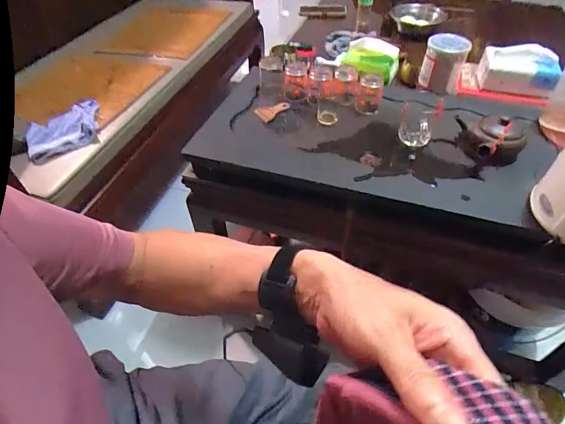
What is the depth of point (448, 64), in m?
0.773
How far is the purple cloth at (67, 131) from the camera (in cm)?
96.5
